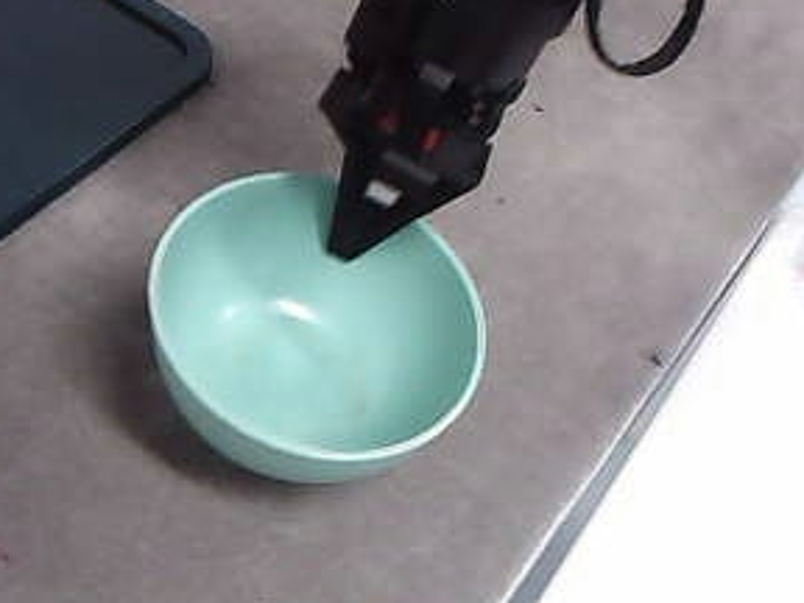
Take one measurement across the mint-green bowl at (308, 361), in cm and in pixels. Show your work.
Physical size ≈ 12.6 cm
Edges: (150, 261), (465, 405)
Apparent size = √((465 − 150)² + (405 − 261)²) = 346 px
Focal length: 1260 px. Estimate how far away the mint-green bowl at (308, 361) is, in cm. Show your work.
Distance = focal length × physical size ÷ apparent size = 1260 × 12.6 ÷ 346 = 45.9 cm
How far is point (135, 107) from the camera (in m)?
0.58
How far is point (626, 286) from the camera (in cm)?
58.0
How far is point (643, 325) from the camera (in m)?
0.56
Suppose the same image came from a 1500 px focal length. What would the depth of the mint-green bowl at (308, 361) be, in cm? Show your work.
Distance = focal length × physical size ÷ apparent size = 1500 × 12.6 ÷ 346 = 54.6 cm
